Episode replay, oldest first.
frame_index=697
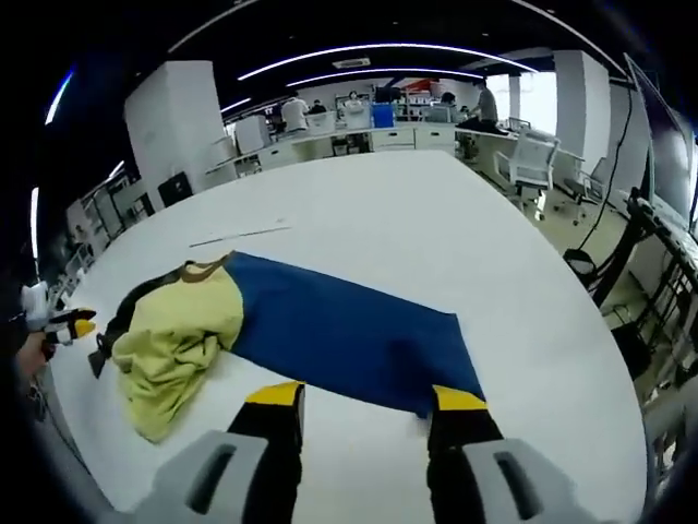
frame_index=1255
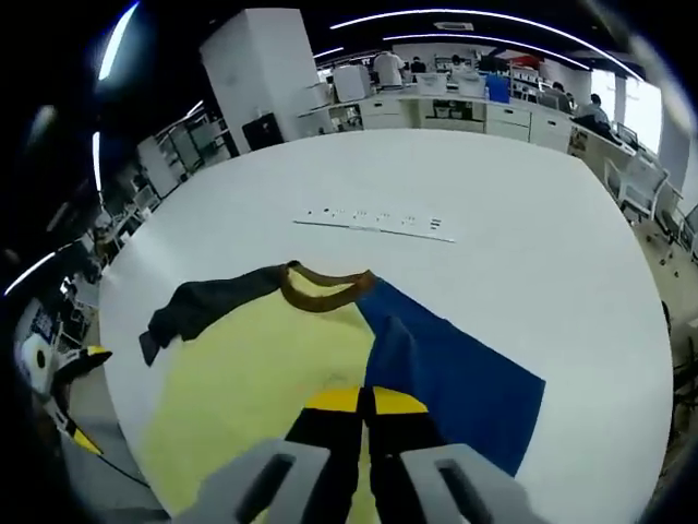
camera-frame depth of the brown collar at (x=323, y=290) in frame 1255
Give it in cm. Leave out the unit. 28.2
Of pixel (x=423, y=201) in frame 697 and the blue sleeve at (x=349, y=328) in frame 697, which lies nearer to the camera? blue sleeve at (x=349, y=328) in frame 697
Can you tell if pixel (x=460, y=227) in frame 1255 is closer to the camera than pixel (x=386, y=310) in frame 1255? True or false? False
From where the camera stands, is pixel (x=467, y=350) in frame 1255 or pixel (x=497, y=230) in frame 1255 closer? pixel (x=467, y=350) in frame 1255
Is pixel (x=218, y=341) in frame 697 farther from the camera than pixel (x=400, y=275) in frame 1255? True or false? False
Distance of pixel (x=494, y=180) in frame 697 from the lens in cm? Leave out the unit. 241.3
